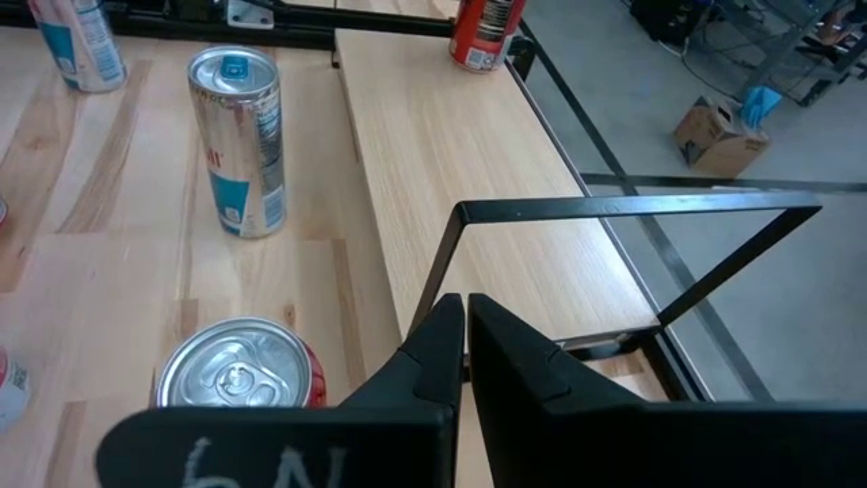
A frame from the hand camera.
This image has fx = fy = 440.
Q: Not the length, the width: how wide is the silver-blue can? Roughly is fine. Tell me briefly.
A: About 49 mm across.
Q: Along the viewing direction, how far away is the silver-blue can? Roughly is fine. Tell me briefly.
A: The silver-blue can sits about 276 mm away.
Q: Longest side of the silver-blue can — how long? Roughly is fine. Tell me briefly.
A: Roughly 140 mm.
